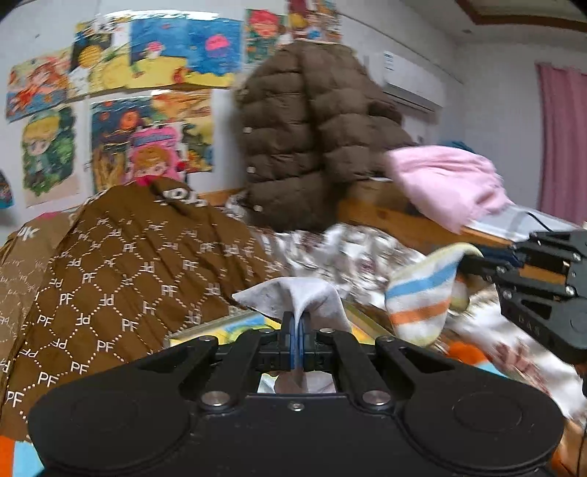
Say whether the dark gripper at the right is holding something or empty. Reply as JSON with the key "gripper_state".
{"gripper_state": "holding something"}

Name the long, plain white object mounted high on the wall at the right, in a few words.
Wall-mounted air conditioner

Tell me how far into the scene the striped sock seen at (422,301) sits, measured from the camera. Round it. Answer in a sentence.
The depth of the striped sock seen at (422,301) is 21 centimeters.

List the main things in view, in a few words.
Brown puffy jacket, patterned brown fabric, pink cloth, colourful pictures, air conditioner, curtain, black grippers, pale cloth items

